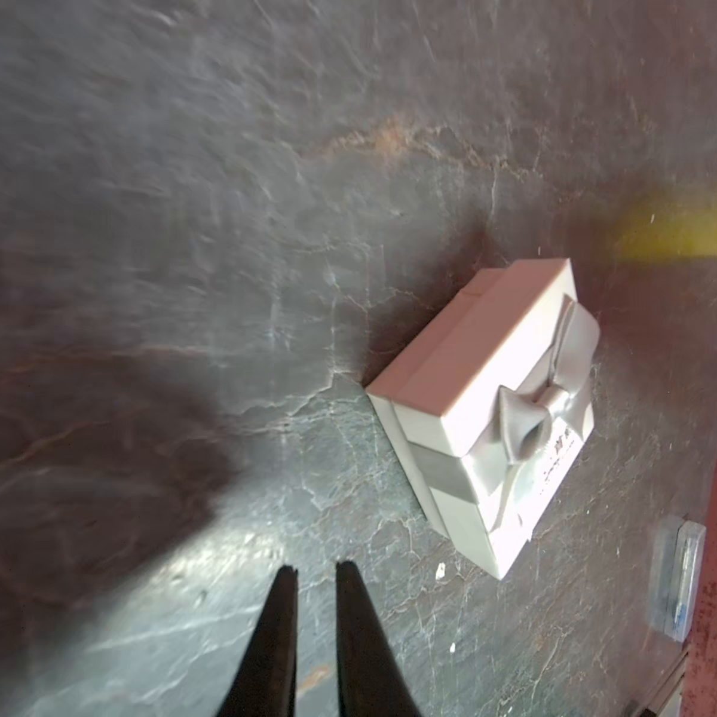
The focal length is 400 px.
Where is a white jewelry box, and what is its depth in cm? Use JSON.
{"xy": [479, 399], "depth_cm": 11.3}
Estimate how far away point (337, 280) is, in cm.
12.3
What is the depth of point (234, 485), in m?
0.109
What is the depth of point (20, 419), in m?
0.079
